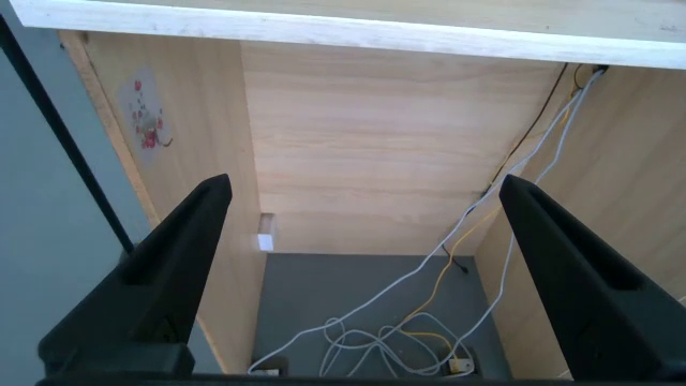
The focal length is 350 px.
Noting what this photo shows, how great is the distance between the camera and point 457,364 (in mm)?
1071

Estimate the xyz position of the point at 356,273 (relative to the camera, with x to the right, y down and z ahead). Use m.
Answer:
(0.034, 0.248, 1.235)

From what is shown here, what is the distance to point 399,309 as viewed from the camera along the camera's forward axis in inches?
46.04

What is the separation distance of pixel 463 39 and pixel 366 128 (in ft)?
2.277

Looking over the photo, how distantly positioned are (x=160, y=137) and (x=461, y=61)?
2.195ft

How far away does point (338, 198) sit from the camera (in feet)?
3.536

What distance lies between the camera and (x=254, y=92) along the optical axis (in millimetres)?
816

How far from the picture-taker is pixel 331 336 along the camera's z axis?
1.098m

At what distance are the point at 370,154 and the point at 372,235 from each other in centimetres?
34.0

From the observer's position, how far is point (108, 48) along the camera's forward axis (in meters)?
0.268

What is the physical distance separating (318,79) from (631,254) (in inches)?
28.55

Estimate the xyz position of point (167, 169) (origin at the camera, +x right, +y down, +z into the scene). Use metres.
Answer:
(-0.189, -0.033, 0.383)

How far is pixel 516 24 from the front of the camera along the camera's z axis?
0.744 feet

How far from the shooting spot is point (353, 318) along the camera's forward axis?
1.139 m

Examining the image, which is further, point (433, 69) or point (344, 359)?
point (344, 359)

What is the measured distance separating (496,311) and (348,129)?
0.760 m

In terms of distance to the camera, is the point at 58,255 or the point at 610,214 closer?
the point at 610,214

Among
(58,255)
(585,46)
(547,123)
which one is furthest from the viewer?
(58,255)

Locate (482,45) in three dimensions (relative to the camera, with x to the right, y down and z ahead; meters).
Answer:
(0.083, -0.095, 0.222)

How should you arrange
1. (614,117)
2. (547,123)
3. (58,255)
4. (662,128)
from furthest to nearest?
(58,255) > (547,123) > (614,117) > (662,128)

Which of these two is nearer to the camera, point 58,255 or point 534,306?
point 534,306

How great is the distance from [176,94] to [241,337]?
650 mm

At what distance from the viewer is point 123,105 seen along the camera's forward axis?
292 mm
